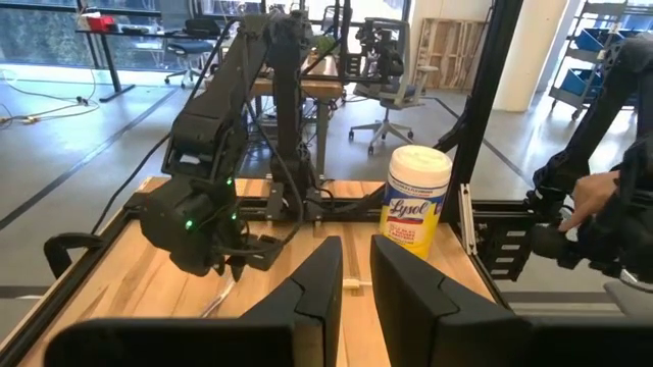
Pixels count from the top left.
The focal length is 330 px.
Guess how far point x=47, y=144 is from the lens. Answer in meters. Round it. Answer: about 3.03 m
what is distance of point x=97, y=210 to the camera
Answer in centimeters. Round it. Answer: about 220 cm
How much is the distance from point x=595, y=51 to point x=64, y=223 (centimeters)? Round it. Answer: about 558 cm
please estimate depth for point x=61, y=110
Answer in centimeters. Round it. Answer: about 374 cm
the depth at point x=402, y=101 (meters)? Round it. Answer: about 2.96 m
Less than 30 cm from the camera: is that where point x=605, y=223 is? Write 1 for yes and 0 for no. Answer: 0
